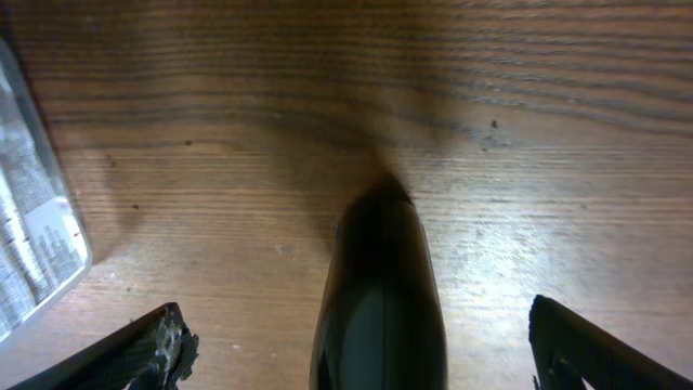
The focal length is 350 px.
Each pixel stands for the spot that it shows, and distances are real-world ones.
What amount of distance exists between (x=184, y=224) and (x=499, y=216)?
131 mm

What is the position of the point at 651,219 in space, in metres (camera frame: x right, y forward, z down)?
(0.117, 0.132, 0.010)

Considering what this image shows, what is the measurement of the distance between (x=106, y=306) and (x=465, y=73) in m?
0.199

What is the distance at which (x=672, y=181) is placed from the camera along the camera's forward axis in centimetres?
12.5

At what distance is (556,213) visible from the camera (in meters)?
0.135

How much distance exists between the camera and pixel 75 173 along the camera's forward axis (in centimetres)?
14.6

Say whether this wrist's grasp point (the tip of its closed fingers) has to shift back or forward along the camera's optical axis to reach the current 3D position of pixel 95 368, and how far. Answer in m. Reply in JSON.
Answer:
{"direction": "back", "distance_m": 0.031}

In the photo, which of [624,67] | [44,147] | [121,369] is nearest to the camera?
[121,369]

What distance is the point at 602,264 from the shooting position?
142 millimetres

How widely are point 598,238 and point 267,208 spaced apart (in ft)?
0.435

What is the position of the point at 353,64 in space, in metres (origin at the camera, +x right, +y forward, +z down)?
(0.003, 0.118, -0.043)

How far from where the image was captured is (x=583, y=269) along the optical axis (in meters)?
0.144

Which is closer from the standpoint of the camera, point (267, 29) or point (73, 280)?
point (267, 29)

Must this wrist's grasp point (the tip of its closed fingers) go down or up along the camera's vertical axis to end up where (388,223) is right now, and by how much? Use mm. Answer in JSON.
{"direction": "up", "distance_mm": 25}

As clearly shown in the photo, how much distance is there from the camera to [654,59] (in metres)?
0.109

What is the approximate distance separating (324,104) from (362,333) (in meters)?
0.078

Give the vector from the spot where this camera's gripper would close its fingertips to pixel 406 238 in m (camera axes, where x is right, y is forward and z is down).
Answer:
(0.021, 0.018, -0.020)

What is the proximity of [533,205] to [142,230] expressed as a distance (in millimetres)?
164

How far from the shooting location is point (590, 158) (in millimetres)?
124

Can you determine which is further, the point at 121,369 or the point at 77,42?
the point at 77,42

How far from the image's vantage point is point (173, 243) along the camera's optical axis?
157mm

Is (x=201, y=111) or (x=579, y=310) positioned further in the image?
(x=579, y=310)

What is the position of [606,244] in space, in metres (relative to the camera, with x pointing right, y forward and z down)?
(0.105, 0.138, 0.020)

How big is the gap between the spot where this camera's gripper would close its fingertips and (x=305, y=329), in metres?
0.086

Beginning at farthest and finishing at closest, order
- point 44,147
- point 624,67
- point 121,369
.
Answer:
point 44,147 > point 624,67 > point 121,369

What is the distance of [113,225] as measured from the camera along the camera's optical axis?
15.6cm

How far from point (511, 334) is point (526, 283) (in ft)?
0.098
